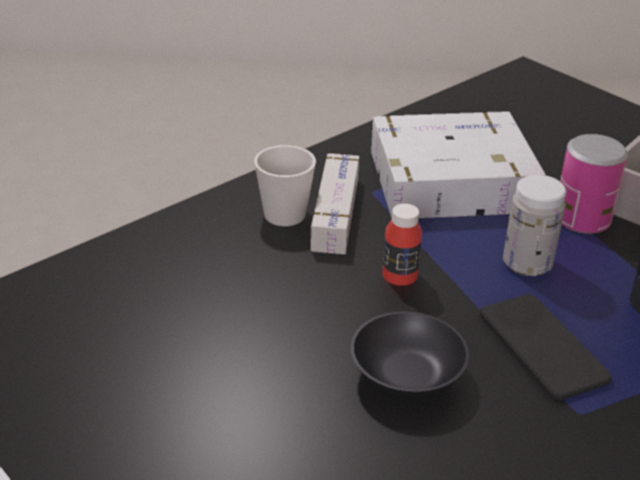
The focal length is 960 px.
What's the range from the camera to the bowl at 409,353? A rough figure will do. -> 1044 millimetres.
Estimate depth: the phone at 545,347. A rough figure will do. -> 1050 millimetres.
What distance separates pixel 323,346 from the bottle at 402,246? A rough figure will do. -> 154 millimetres.
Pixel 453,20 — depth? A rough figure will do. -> 3459 millimetres.
